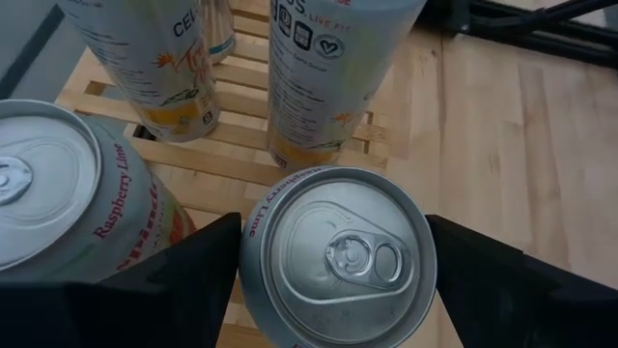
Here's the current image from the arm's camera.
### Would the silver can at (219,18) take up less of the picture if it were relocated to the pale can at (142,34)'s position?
No.

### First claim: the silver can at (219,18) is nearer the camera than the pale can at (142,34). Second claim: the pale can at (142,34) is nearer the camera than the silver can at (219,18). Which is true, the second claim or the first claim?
The second claim.

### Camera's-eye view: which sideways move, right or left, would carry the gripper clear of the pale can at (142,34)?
Right.

